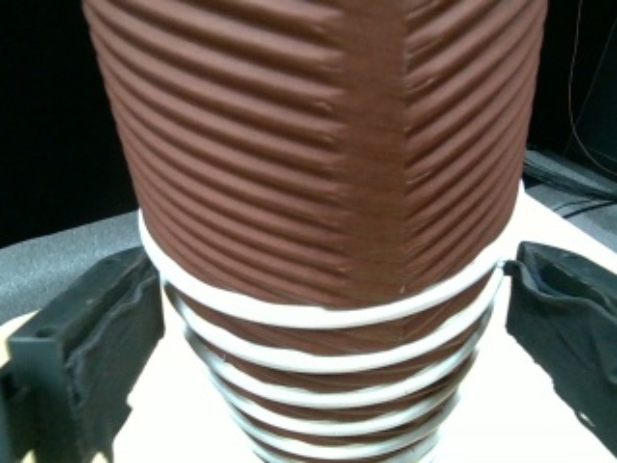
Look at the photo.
(1) Given 2 m, is the point at 560,153 nearer the camera than that? Yes or no?
Solution: Yes
(2) which one closer to camera, the point at 35,411 or the point at 612,215?
Solution: The point at 35,411
(3) closer one? the point at 612,299 / the point at 546,132
Solution: The point at 612,299
(4) What distance separates the point at 440,269 from the camera? No need to be exact.
Solution: 0.06 m
(5) Tell me the distance from the viewpoint to the point at 153,284. No need to be exact.
Solution: 0.09 m
